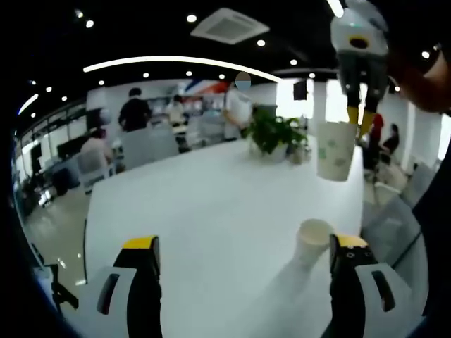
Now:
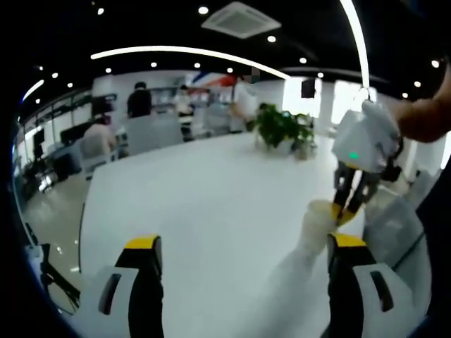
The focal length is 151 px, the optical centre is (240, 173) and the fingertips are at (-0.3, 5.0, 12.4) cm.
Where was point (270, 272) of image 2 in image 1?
[270, 277]
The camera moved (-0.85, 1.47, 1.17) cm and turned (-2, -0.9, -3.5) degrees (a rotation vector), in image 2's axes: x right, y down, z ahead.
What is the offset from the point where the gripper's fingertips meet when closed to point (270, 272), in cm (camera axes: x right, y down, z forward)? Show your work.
In image 1: (270, 277)
Lens distortion: too large to triangulate
Depth ~ 24.6 cm
Right of the camera ~ 6.0 cm
Down from the camera ~ 19.5 cm
Offset = (right, down, depth) - fingertips = (6.0, 19.5, 24.6) - (-0.3, 5.0, 12.4) = (6.3, 14.5, 12.2) cm
Would the fingertips close on that exact spot? no
